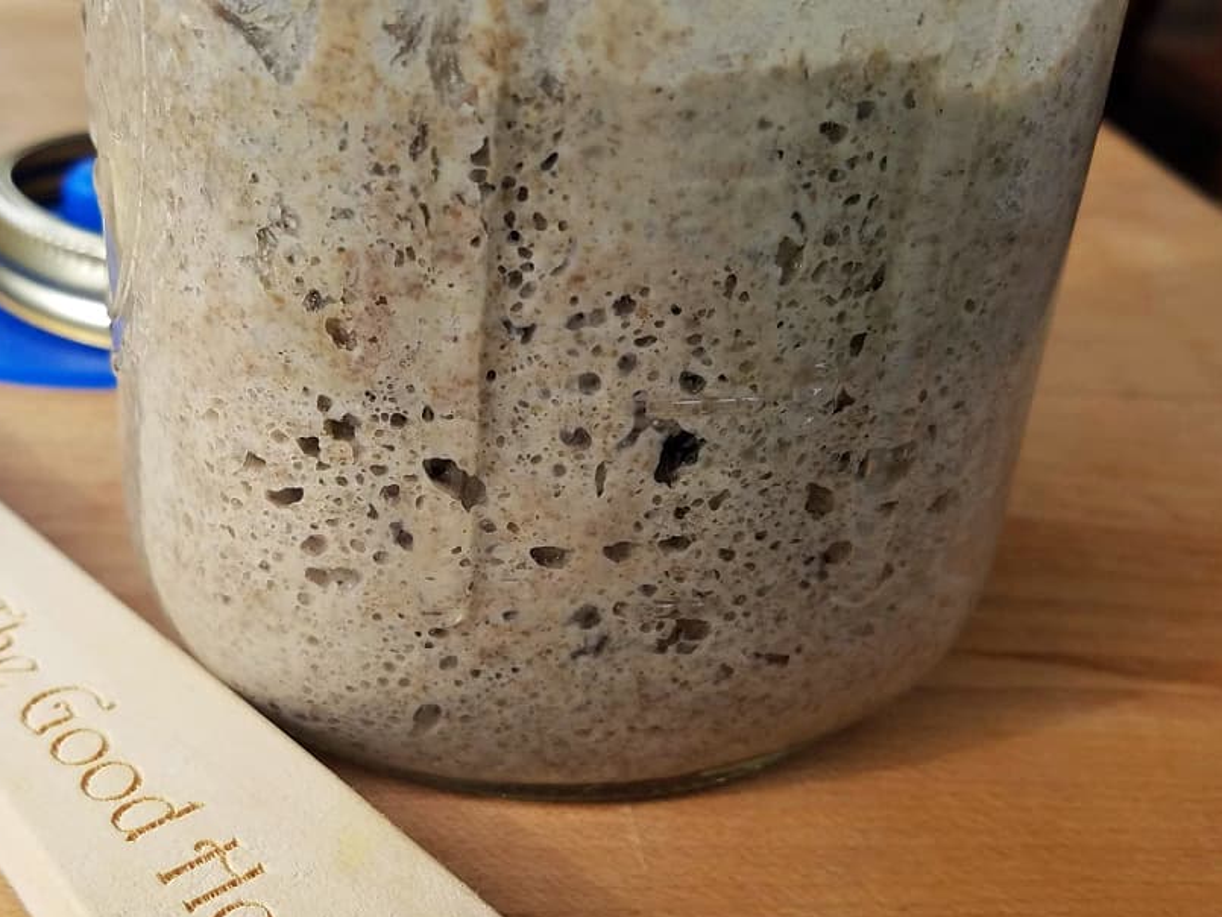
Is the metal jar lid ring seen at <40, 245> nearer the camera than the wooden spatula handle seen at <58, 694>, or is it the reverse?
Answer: The wooden spatula handle.
